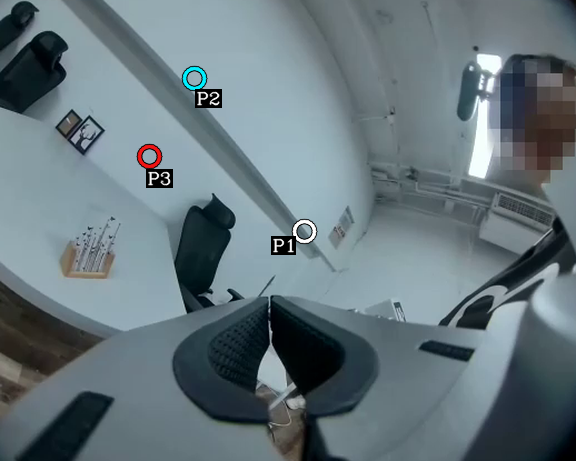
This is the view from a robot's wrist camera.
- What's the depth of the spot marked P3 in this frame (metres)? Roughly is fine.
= 0.77
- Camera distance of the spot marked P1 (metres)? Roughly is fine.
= 1.76
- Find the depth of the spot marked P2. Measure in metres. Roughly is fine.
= 0.66
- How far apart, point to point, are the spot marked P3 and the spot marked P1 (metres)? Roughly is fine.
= 1.49
